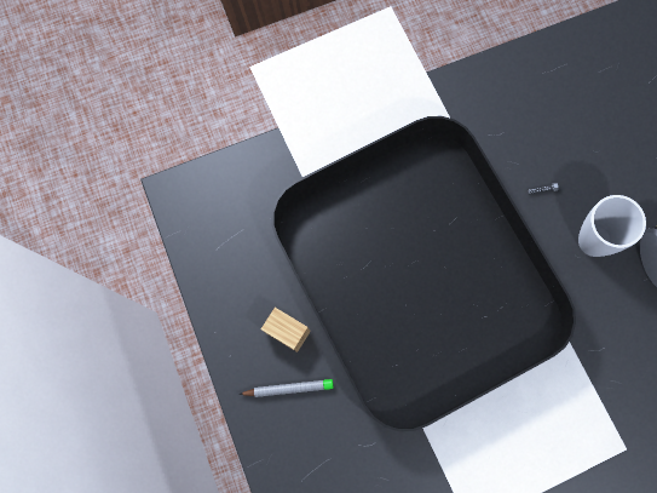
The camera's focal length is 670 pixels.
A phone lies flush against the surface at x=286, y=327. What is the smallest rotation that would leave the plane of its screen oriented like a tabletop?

0 deg

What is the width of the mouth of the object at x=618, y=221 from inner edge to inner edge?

5.9 centimetres

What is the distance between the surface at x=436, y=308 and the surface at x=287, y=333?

19.4 centimetres

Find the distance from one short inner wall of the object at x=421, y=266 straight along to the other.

33.9 centimetres

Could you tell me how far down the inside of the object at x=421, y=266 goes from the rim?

5.0 centimetres

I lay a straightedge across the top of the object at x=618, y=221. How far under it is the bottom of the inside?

8.5 centimetres

